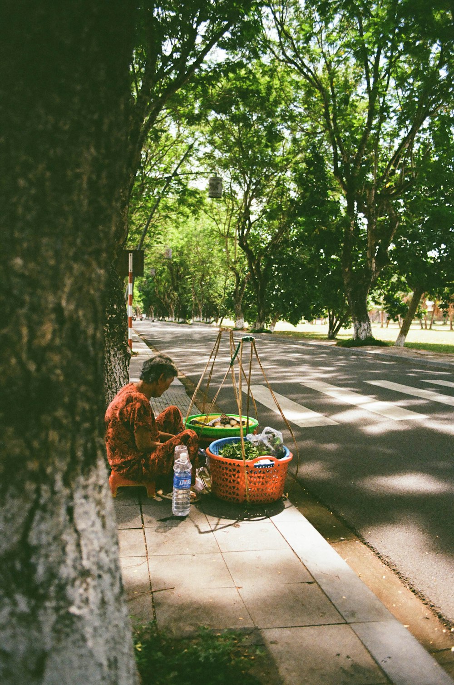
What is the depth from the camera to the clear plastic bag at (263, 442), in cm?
497.3
